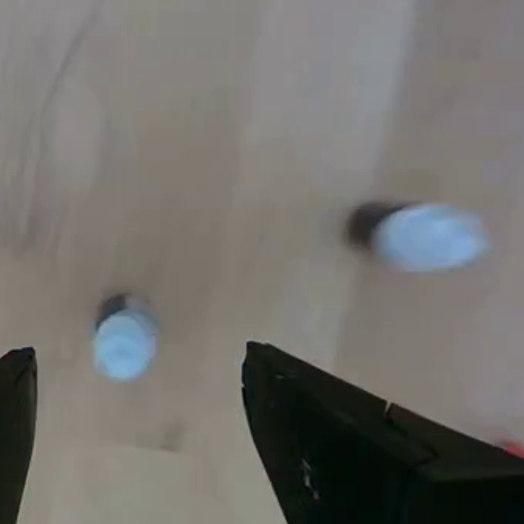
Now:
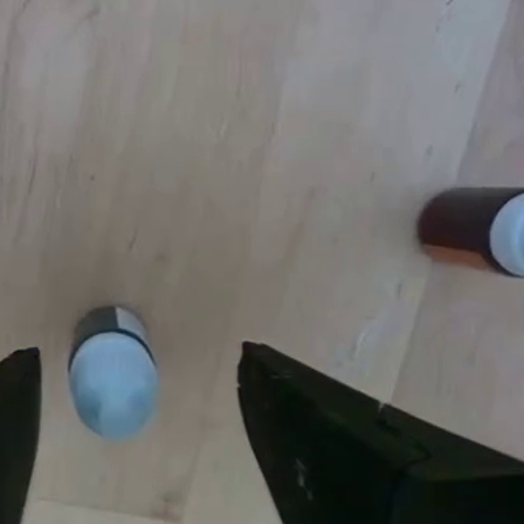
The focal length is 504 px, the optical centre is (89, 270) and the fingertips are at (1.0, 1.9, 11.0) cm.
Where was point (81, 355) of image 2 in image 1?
[101, 327]
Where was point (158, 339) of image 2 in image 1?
[158, 316]
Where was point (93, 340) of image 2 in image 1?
[111, 317]
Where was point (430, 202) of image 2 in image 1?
[355, 212]
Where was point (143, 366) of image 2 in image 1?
[148, 337]
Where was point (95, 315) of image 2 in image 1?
[111, 301]
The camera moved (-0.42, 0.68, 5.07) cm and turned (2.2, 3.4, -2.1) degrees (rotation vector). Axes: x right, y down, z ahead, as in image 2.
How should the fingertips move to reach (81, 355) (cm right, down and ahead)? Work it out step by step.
Match in image 1: (101, 327)
Lens distortion: small
Corrected for the turn = (101, 327) rotated by (-2.2, -3.4, 2.1) degrees = (69, 347)
Disparity in x = 69 - 81 = -12 px
Pixels from centre = 69 - 89 = -20 px
Depth = (focal length × move right - pixels from centre × move ahead) / disparity = (504 × (-0.42) - (-20) × 5.07) / (-12) = (-211.68 - (-101.4)) / (-12) = -110.28 / (-12) = 9.2 cm
Right of the camera = (x - centre x) × depth / focal length = (81 - 89) × 9.2 / 504 = -0.1 cm
Down from the camera = (y - centre y) × depth / focal length = (355 - 270) × 9.2 / 504 = 1.6 cm
Offset = (right, down, depth) - fingertips = (-0.1, 1.6, 9.2) - (1.0, 1.9, 11.0) = (-1.1, -0.3, -1.8) cm
Between the fingers? yes
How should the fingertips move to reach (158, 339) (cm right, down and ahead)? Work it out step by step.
Match in image 1: (158, 316)
Lens distortion: small
Corrected for the turn = (158, 316) rotated by (-2.2, -3.4, 2.1) degrees = (126, 337)
Disparity in x = 126 - 158 = -32 px
Pixels from centre = 126 - 89 = 37 px
Depth = (focal length × move right - pixels from centre × move ahead) / disparity = (504 × (-0.42) - 37 × 5.07) / (-32) = (-211.68 - 187.59) / (-32) = -399.27 / (-32) = 12.5 cm
Right of the camera = (x - centre x) × depth / focal length = (158 - 89) × 12.5 / 504 = 1.7 cm
Down from the camera = (y - centre y) × depth / focal length = (339 - 270) × 12.5 / 504 = 1.7 cm
Offset = (right, down, depth) - fingertips = (1.7, 1.7, 12.5) - (1.0, 1.9, 11.0) = (0.7, -0.2, 1.5) cm
Between the fingers? no
